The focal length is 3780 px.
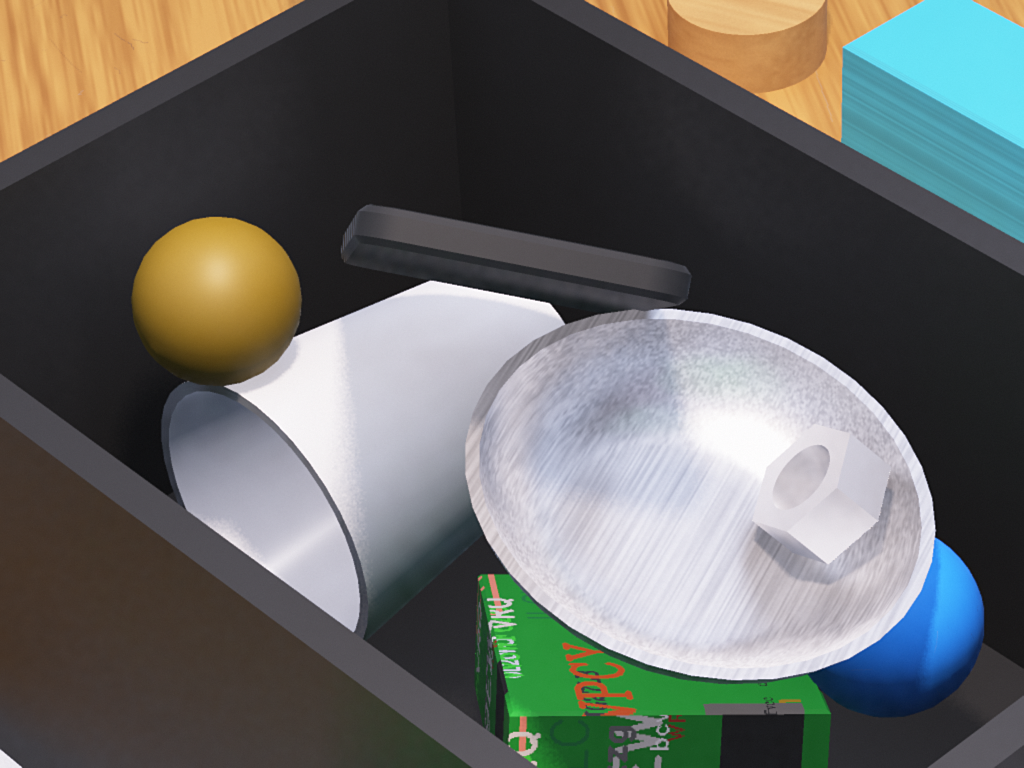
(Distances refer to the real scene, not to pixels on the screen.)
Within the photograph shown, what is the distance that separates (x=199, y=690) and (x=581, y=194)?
0.208m

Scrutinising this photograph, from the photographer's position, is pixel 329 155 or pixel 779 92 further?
pixel 779 92

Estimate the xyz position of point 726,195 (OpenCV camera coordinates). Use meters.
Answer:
(0.052, -0.046, 0.915)

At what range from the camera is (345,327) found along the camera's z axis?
3.006 feet

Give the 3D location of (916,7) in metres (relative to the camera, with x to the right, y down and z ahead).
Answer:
(0.113, -0.106, 1.059)

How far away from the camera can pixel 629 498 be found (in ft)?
2.735

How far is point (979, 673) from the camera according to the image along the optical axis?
91.4cm

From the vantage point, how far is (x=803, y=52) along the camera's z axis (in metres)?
1.113

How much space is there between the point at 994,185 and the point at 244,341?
0.818 ft

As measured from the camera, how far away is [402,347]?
2.980ft

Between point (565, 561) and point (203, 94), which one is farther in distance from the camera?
point (203, 94)

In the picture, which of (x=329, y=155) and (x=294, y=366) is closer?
(x=294, y=366)

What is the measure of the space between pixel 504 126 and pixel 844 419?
0.169 meters

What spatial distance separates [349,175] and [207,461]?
87 mm

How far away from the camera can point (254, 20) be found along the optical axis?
115.6cm

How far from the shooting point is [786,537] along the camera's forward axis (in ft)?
2.690

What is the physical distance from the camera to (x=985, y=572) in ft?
2.979
